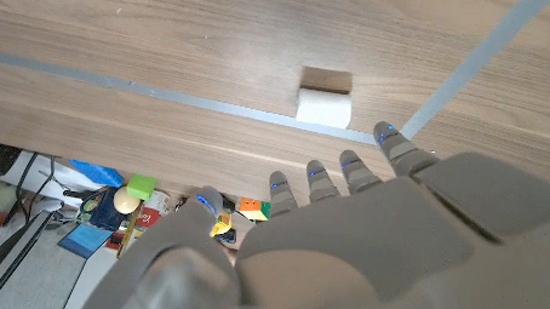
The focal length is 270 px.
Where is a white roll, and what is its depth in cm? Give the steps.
Pixel: (324, 109)
Endpoints: (298, 104), (351, 112)
Size in pixels = √((351 - 298)² + (112 - 104)²) = 54 px
Actual size ≈ 5.3 cm
Depth = focal length × actual size / size in pixels = 270 × 5.3 / 54 = 26.5 cm
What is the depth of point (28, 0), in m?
0.257
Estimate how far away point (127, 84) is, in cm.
32.9
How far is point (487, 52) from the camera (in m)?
0.217
